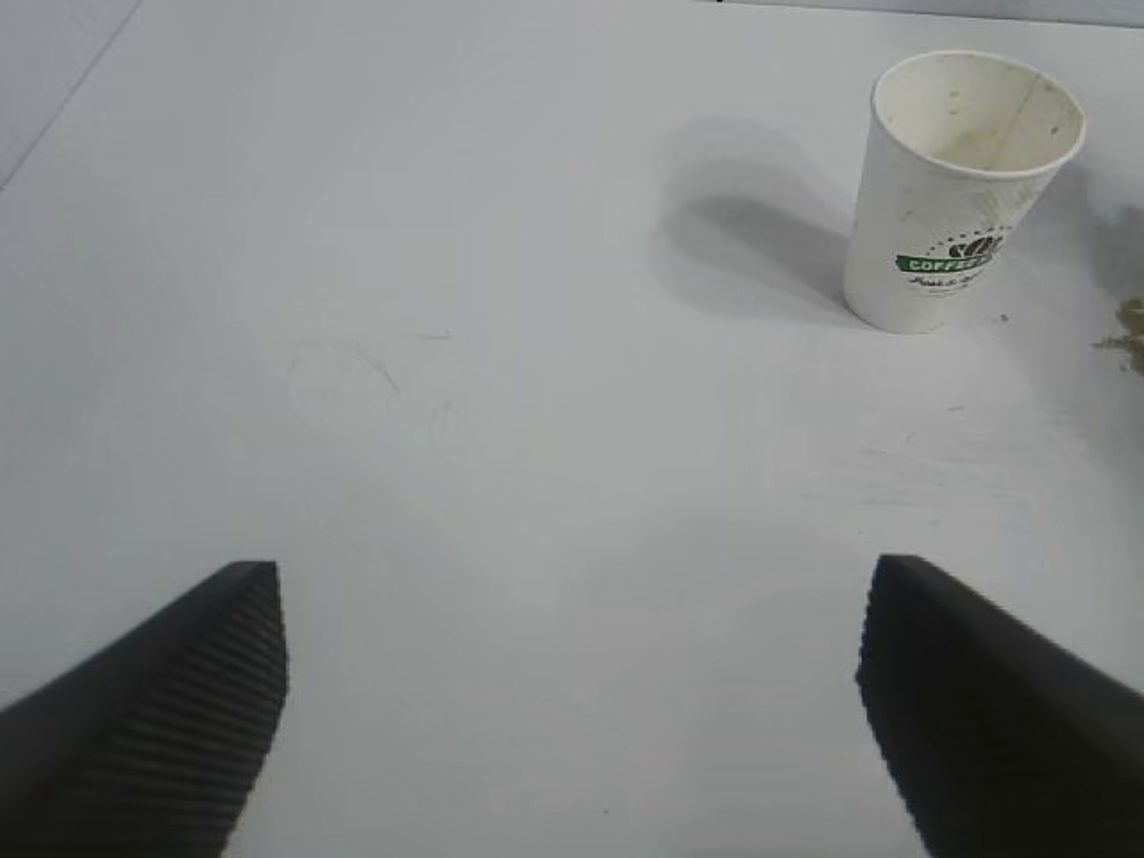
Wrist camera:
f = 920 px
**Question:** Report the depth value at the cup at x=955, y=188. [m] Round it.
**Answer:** 0.39

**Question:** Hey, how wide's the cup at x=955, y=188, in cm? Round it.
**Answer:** 8

